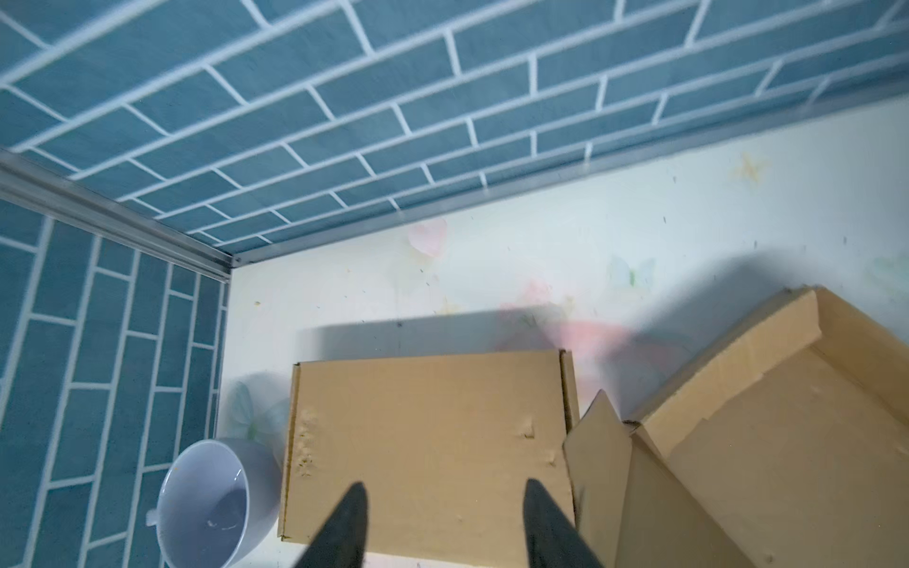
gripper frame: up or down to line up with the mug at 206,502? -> Down.
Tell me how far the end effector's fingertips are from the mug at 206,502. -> 41.1 centimetres.
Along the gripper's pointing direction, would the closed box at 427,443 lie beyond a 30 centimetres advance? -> No.
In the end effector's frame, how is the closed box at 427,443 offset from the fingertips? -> 1.0 centimetres to the left, 14.4 centimetres down, 14.8 centimetres forward.
